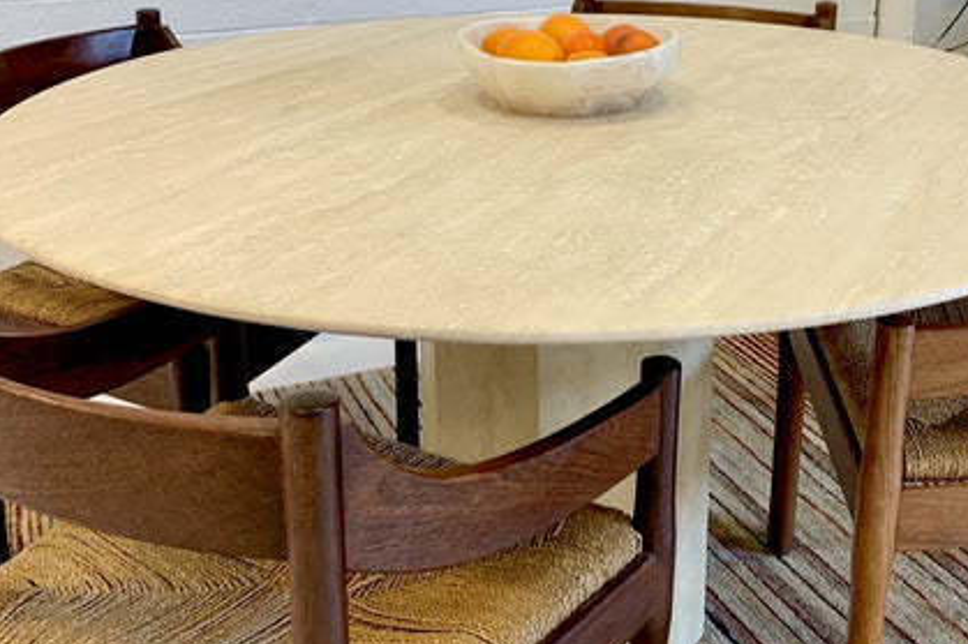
shallower of the chair armrest near <502, 485> and the table pedestal base near <560, 395> - The chair armrest.
the bowl of oranges near <567, 61> measured length - 1 foot.
line length the bowl of oranges near <567, 61> to the teak chair frame near <957, 377> - 2 feet.
line length the table pedestal base near <560, 395> to the chair armrest near <502, 485> - 2 feet.
